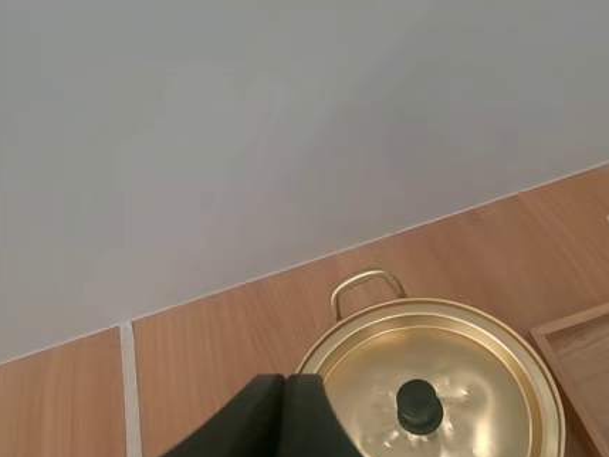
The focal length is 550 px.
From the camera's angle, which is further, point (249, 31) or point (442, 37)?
point (442, 37)

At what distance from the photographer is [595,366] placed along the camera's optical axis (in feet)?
1.255

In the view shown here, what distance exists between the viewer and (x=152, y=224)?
44.4 cm

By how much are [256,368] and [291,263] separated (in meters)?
0.105

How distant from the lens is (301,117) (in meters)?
0.403

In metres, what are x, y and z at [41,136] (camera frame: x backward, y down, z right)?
(-0.368, -0.058, -0.167)

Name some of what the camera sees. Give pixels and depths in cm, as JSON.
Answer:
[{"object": "pot lid", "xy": [436, 415], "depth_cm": 31.6}]

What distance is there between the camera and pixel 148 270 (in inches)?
18.87

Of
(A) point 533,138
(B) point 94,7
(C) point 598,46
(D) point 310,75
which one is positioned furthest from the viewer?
(A) point 533,138

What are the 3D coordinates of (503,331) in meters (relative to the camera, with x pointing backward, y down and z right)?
(-0.351, 0.068, 0.130)

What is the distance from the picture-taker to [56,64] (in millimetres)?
337

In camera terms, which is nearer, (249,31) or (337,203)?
(249,31)

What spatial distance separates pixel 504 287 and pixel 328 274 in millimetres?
155

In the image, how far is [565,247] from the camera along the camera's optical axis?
0.465 metres

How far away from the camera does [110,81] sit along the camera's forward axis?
0.352 metres

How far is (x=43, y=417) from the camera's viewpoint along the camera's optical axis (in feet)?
1.548

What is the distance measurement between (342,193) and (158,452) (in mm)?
253

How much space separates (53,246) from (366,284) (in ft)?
0.836
